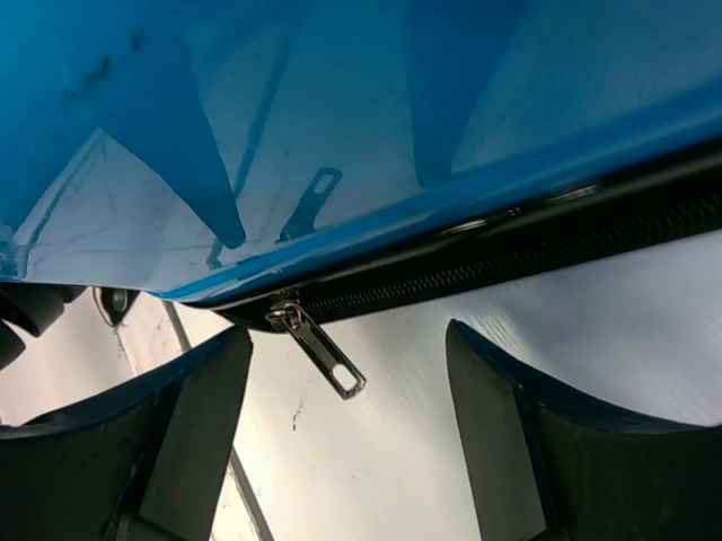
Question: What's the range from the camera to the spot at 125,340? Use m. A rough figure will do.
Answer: Estimated at 0.47m.

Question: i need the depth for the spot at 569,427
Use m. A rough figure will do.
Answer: Roughly 0.06m.

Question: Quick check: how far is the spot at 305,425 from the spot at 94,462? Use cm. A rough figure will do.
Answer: About 25cm apart.

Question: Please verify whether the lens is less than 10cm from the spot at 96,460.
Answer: yes

